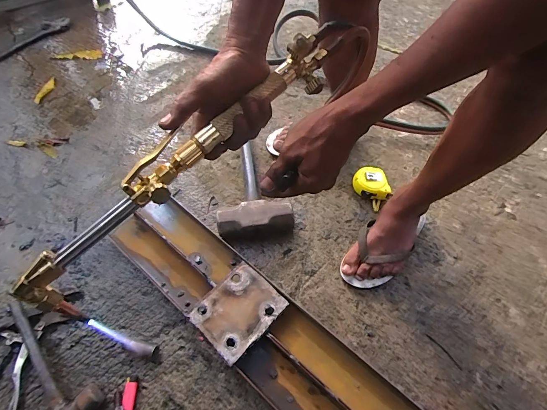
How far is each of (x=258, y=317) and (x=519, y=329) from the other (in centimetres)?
47.9

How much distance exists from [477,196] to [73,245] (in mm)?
836

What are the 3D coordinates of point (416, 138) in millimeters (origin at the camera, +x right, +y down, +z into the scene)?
(384, -180, 878)

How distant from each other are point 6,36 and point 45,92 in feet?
1.12

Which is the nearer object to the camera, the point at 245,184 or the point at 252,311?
the point at 252,311

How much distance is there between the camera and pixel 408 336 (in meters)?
0.58

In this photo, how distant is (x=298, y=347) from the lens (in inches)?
22.60

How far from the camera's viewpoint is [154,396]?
53.2cm

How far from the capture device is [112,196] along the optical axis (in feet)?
2.46

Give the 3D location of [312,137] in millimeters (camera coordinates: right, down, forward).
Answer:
(40, -71, 335)

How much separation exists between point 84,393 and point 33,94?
860mm

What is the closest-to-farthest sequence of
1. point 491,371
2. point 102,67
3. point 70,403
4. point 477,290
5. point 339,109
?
point 339,109, point 70,403, point 491,371, point 477,290, point 102,67

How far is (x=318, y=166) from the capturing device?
1.127 feet

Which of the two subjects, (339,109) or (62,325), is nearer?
(339,109)

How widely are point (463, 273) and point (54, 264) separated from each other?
69.5 cm

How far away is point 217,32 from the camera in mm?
1072

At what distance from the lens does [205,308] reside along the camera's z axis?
0.57 m

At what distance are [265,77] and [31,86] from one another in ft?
3.05

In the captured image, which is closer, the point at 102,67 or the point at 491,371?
the point at 491,371

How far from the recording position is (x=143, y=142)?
836 millimetres

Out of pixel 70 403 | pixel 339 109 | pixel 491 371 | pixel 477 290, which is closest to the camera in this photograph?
pixel 339 109

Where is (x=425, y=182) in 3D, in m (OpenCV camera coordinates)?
(0.248, -0.037, 0.530)

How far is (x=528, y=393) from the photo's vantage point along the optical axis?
54.1 cm
